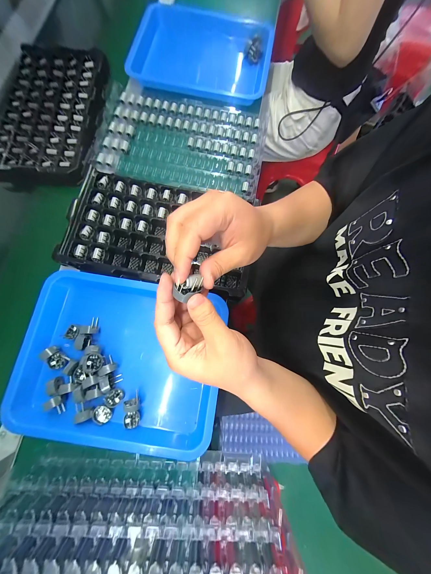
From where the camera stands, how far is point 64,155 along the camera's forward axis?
423mm

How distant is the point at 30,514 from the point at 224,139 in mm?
683

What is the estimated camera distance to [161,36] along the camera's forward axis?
1.802ft

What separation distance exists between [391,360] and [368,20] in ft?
2.415

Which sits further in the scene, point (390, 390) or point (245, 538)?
point (245, 538)

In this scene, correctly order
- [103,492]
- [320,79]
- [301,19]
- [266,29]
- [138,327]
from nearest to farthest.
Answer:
[103,492] → [138,327] → [266,29] → [320,79] → [301,19]

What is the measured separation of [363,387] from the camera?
20.1cm

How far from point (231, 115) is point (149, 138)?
199mm

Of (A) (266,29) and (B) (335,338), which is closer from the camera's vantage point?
(B) (335,338)

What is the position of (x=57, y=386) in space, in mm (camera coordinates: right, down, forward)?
(-262, 165, 322)

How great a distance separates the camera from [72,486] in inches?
10.48

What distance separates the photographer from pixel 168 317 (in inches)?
7.24

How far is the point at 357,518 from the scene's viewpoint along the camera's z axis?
0.217m

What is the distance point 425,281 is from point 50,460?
53.5 cm

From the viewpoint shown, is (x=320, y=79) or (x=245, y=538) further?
(x=320, y=79)

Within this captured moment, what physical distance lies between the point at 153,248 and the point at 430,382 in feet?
1.365

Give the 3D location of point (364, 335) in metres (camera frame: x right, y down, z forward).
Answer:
(0.158, 0.052, 0.206)

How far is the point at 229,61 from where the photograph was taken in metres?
0.583

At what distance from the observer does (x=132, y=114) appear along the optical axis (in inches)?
17.61

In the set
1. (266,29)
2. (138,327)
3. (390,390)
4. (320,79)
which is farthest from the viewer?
(320,79)

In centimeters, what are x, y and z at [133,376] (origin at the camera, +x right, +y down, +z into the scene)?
(-15.1, 16.4, 35.6)

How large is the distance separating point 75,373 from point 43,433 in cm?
8.9

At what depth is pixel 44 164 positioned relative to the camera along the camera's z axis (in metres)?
0.417
